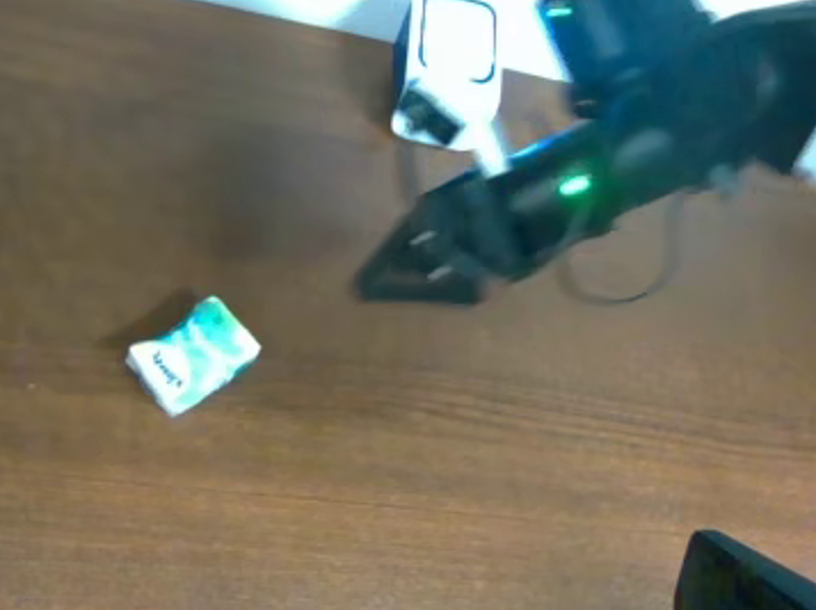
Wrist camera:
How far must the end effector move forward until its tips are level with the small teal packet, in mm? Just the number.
352
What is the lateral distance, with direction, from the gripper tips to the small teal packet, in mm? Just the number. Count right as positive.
-83
